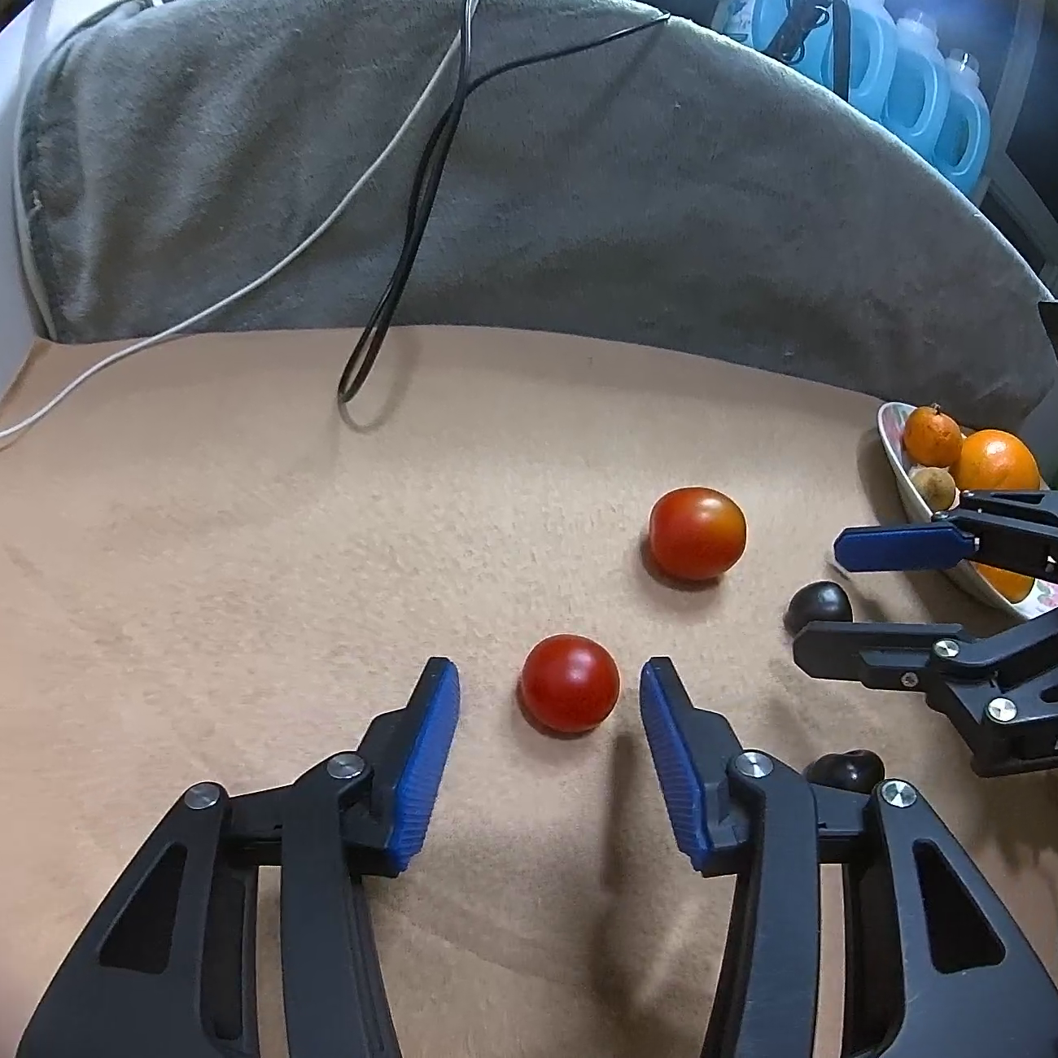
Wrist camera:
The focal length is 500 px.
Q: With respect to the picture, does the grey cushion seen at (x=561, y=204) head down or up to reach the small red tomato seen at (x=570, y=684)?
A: Down.
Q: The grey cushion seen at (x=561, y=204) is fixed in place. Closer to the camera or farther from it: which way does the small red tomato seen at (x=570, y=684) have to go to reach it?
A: Farther.
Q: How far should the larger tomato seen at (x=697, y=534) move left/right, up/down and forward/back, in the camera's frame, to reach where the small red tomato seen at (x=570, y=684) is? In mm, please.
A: Left: 41 mm; down: 36 mm; back: 34 mm.
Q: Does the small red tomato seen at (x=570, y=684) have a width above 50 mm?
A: No.
